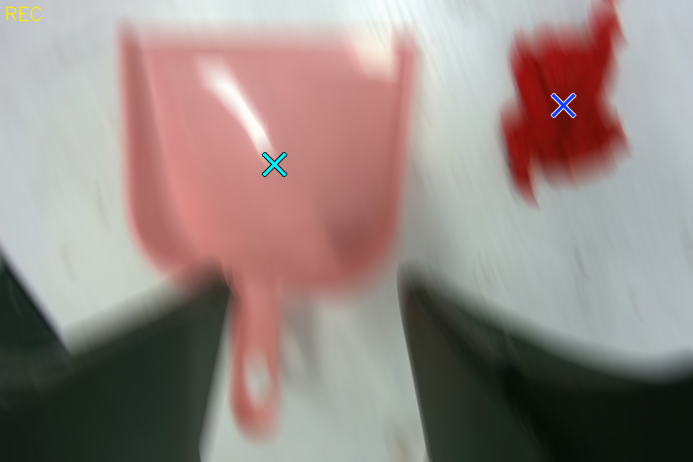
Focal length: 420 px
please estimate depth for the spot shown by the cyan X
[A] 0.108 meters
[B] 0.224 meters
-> B
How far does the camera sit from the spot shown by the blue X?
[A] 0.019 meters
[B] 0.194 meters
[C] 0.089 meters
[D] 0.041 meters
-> B
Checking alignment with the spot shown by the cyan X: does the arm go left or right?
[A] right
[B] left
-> B
